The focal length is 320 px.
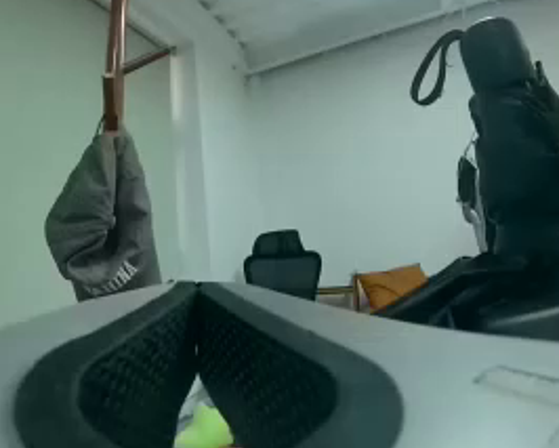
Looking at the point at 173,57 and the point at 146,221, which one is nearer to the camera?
the point at 146,221

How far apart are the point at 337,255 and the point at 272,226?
56.0 centimetres

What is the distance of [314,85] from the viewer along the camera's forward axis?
258.0 cm

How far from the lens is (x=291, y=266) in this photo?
1.939 meters

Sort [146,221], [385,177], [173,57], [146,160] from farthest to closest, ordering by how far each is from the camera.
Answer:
[385,177] → [173,57] → [146,160] → [146,221]

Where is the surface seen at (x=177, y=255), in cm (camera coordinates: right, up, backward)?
(-61.0, -21.1, -192.1)

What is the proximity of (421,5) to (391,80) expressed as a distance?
2.183ft

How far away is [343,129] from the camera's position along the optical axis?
2.551 m

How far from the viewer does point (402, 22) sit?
223.0 cm

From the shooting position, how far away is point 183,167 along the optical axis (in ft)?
6.340

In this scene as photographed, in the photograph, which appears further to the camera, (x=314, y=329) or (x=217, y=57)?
(x=217, y=57)

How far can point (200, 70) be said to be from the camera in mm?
1929

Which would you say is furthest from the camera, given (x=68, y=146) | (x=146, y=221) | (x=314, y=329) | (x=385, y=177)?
(x=385, y=177)

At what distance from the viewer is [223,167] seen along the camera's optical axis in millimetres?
2164

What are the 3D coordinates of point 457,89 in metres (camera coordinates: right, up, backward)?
(1.458, 0.966, -2.344)

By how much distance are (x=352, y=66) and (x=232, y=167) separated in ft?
4.417

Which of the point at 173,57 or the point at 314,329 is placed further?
the point at 173,57

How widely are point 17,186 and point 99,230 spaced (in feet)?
3.348

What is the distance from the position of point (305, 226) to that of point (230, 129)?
38.50 inches

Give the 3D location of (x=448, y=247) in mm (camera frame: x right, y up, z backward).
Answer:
(1262, -211, -2437)

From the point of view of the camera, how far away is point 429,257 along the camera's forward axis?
2.469 meters

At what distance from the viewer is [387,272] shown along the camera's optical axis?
241.7 centimetres

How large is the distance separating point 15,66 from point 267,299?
1428mm
